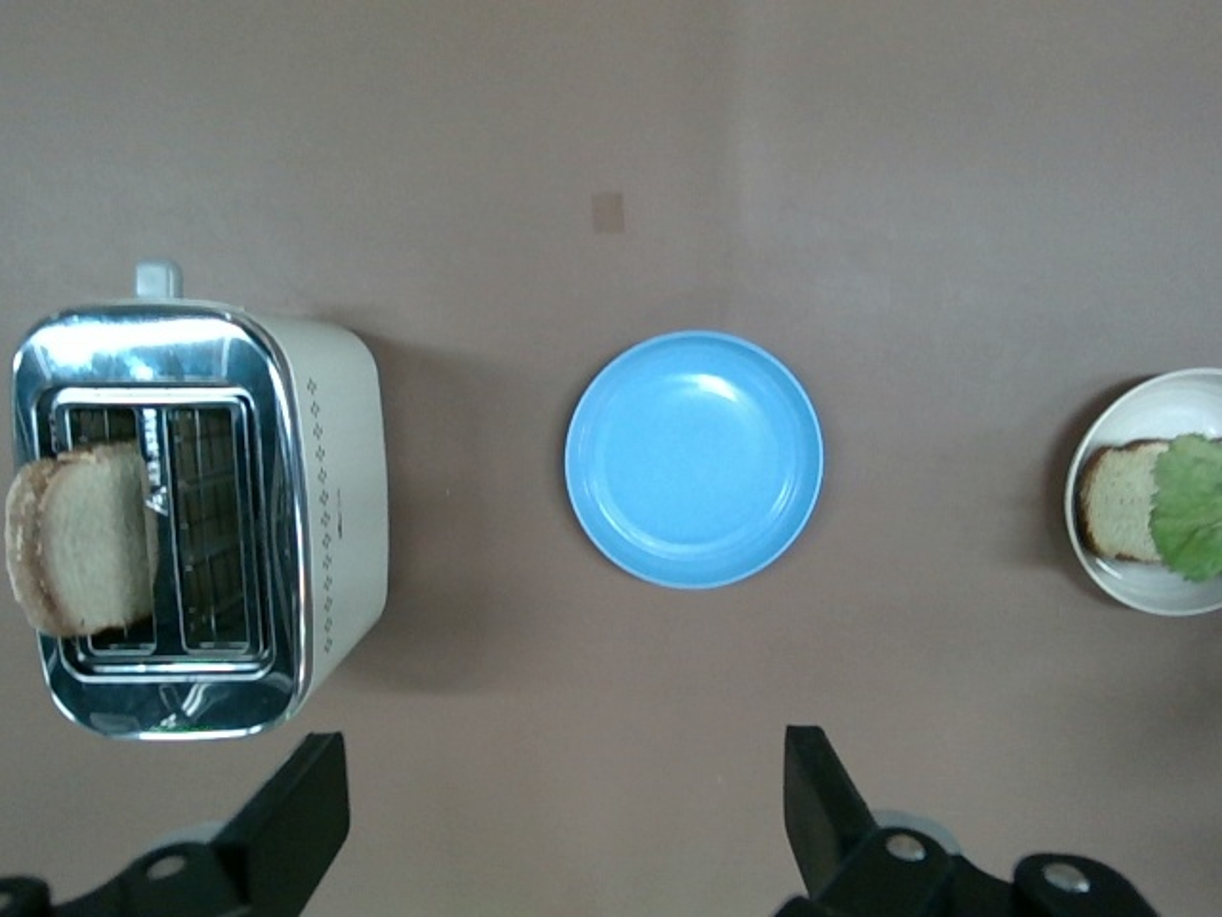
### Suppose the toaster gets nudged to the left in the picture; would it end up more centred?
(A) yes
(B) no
(B) no

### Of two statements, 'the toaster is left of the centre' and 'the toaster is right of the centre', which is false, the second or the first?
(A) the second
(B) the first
(A) the second

